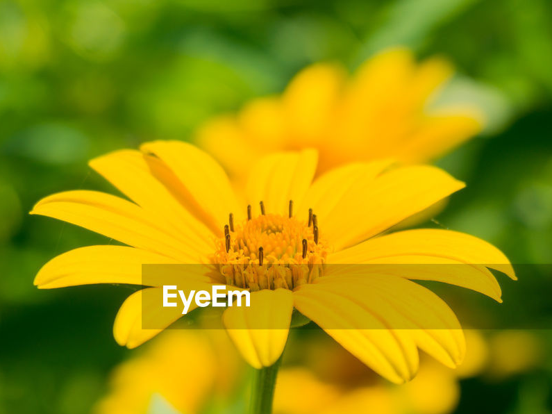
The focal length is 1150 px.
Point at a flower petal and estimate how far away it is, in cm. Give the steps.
Pixel: (430, 259)
Opposite edges: (332, 253), (512, 266)
Span in the image = sqrt((512 - 332)^2 + (266 - 253)^2) = 180 px
Real span: about 2.4 cm
Distance from the camera = focal length * real span / span in the image = 1150 * 2.4 / 180 = 15.3 cm
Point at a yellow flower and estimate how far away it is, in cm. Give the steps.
Pixel: (278, 252)
Opposite edges: (32, 212), (512, 273)
Span in the image = sqrt((512 - 32)^2 + (273 - 212)^2) = 484 px
Real span: about 6.7 cm
Distance from the camera = focal length * real span / span in the image = 1150 * 6.7 / 484 = 15.9 cm
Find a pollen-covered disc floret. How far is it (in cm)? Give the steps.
Pixel: (271, 250)
Opposite edges: (213, 254), (326, 246)
Span in the image = sqrt((326 - 213)^2 + (254 - 246)^2) = 113 px
Real span: about 1.6 cm
Distance from the camera = focal length * real span / span in the image = 1150 * 1.6 / 113 = 16.3 cm
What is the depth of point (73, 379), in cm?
29.6
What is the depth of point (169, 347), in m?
0.291
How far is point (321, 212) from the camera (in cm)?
17.4
